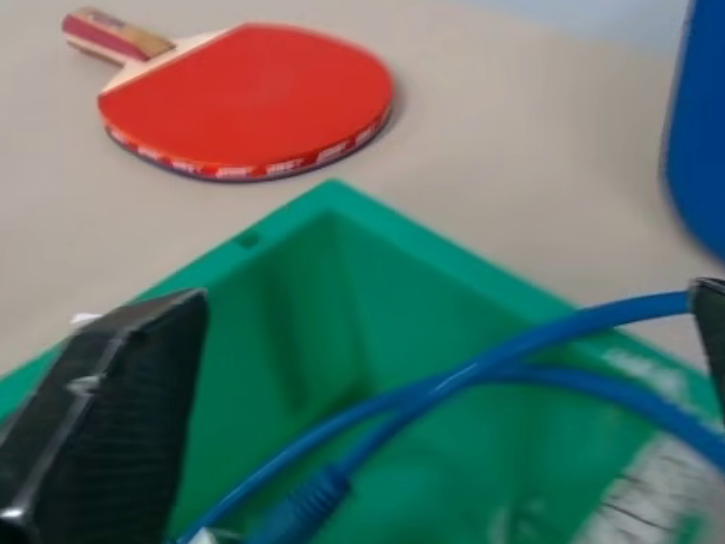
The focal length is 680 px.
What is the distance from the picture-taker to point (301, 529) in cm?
15.6

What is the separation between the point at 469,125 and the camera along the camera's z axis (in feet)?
1.157

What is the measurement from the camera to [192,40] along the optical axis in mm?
444

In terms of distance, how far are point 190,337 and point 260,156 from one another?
0.826 feet

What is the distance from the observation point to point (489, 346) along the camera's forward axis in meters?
0.161

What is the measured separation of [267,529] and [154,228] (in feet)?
0.628

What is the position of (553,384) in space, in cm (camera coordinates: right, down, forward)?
(4.1, 2.4, 14.4)

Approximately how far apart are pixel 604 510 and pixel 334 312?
0.089 m

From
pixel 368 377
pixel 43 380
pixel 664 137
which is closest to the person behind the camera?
pixel 43 380

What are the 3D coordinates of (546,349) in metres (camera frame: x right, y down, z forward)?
(0.039, 0.016, 0.141)

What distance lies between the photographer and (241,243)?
0.175 meters

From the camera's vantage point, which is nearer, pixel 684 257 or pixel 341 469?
pixel 341 469

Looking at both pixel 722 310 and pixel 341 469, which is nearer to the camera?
pixel 722 310

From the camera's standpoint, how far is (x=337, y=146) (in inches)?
13.37

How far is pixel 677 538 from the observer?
0.409 ft

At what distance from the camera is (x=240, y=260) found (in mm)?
169

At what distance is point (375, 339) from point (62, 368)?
13.2 cm

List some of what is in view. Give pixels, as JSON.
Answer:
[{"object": "blue cable", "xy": [414, 413]}]
